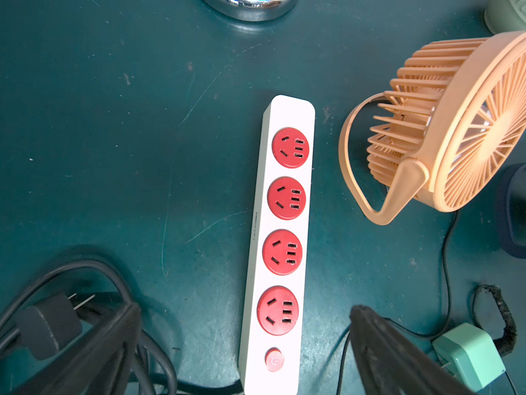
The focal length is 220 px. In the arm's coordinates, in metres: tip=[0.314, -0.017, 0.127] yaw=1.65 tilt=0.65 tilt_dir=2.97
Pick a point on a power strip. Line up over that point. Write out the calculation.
Power strip: pixel (275, 277)
Spot straight below the gripper: (222, 270)
Error right in the image ≈ 0.043 m
Error up in the image ≈ -0.002 m
Image right, in the arm's axes = (cos(yaw), sin(yaw)) = (cos(1.65), sin(1.65)) = (-0.079, 0.997)
Image up, in the arm's axes = (-sin(yaw), cos(yaw)) = (-0.997, -0.079)
Move = error right × image right + error up × image up = 0.043 × (-0.079, 0.997) + (-0.002) × (-0.997, -0.079) = (-0.001, 0.043) m
New position = tip + move = (0.314, -0.017) + (-0.001, 0.043) = (0.313, 0.026) m
Length of the move = √((-0.001)² + 0.043²) = 0.043 m
Already lined up (within 0.02 m)? 0.043 ≥ 0.02, so no
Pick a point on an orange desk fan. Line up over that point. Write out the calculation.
Orange desk fan: pixel (464, 96)
Spot straight below the gripper: (222, 270)
Error right in the image ≈ 0.142 m
Error up in the image ≈ 0.112 m
Image right, in the arm's axes = (cos(yaw), sin(yaw)) = (cos(1.65), sin(1.65)) = (-0.079, 0.997)
Image up, in the arm's axes = (-sin(yaw), cos(yaw)) = (-0.997, -0.079)
Move = error right × image right + error up × image up = 0.142 × (-0.079, 0.997) + 0.112 × (-0.997, -0.079) = (-0.123, 0.133) m
New position = tip + move = (0.314, -0.017) + (-0.123, 0.133) = (0.191, 0.116) m
Length of the move = √((-0.123)² + 0.133²) = 0.181 m
Already lined up (within 0.02 m)? 0.181 ≥ 0.02, so no
